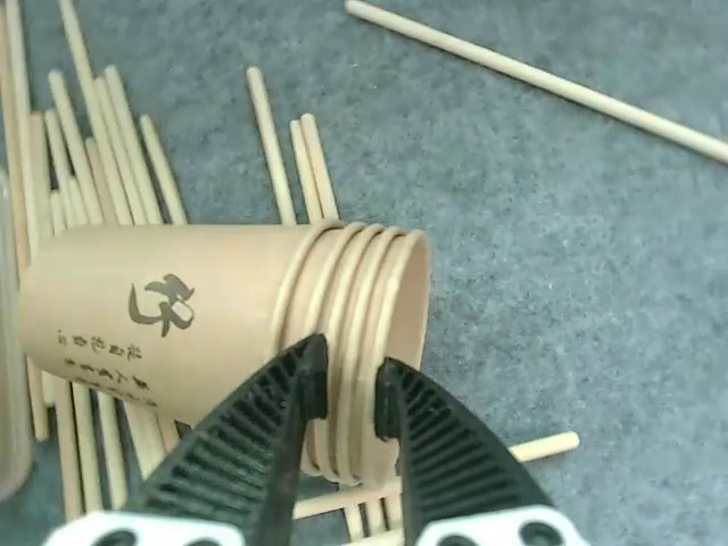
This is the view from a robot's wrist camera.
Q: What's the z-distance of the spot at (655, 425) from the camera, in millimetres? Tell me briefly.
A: It's 209 millimeters away.
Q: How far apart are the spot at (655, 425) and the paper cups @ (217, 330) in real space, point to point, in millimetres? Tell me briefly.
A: 176 millimeters
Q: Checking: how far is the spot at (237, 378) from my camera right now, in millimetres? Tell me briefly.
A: 154 millimeters, roughly.
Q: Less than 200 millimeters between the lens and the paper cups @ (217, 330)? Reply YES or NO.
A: YES
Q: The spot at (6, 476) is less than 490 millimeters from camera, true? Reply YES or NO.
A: YES
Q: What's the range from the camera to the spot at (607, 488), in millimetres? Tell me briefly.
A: The spot at (607, 488) sits about 211 millimeters away.
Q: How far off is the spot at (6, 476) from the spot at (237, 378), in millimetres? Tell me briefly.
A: Around 140 millimeters.
